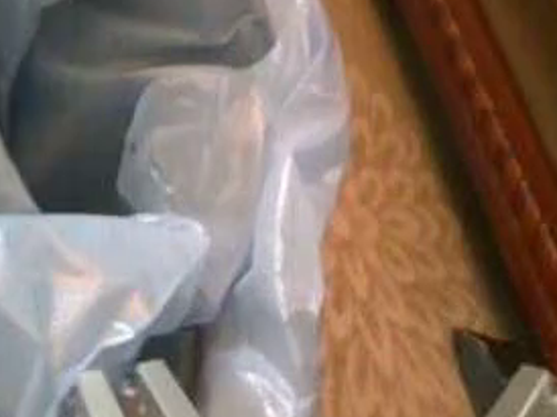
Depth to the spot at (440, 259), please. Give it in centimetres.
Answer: 78.1 cm, roughly.
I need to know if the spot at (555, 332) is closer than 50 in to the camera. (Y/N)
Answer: Y
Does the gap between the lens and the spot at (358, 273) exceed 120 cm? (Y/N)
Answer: N
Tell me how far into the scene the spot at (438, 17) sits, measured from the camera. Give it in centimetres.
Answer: That's 77.8 cm.
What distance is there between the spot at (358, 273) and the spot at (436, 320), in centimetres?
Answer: Best guess: 10.8 cm.
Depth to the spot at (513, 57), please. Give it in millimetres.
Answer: Somewhere near 728 mm.
